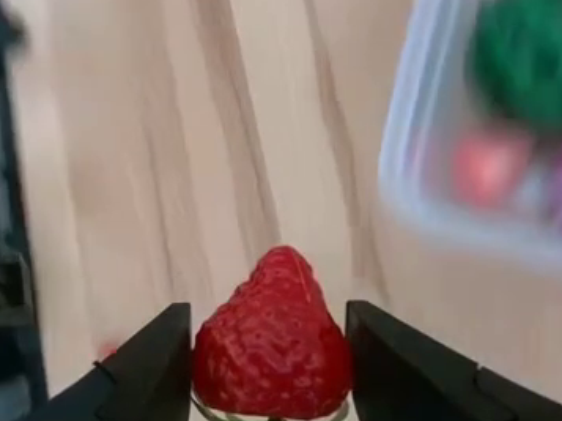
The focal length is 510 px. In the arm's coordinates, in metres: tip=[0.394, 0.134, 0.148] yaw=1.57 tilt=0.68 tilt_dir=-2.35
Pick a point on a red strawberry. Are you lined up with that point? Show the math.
Red strawberry: pixel (271, 341)
Spot straight below the gripper: (268, 322)
Gap right in the picture: about 0.009 m
Gap up in the picture: about -0.001 m
Picture right, in the arm's axes = (cos(yaw), sin(yaw)) = (cos(1.57), sin(1.57)) = (0.001, 1.000)
Picture up, in the arm's axes = (-sin(yaw), cos(yaw)) = (-1.000, 0.001)
Move = gap right * picture right + gap up * picture up = 0.009 * (0.001, 1.000) + (-0.001) * (-1.000, 0.001) = (0.001, 0.009) m
New position = tip + move = (0.394, 0.134) + (0.001, 0.009) = (0.395, 0.143) m
Distance to move = sqrt(0.001^2 + 0.009^2) = 0.009 m
Lined up (within 0.02 m)? 0.009 < 0.02, so yes
